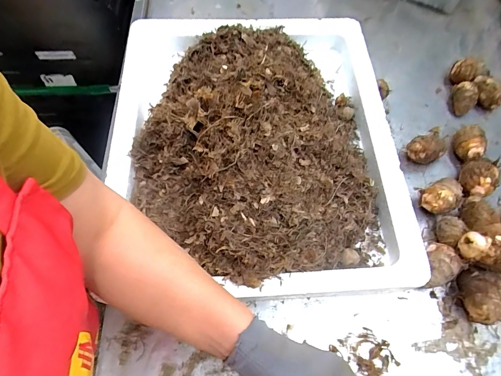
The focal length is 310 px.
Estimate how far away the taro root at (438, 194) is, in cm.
43.1
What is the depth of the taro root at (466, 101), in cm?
52.1
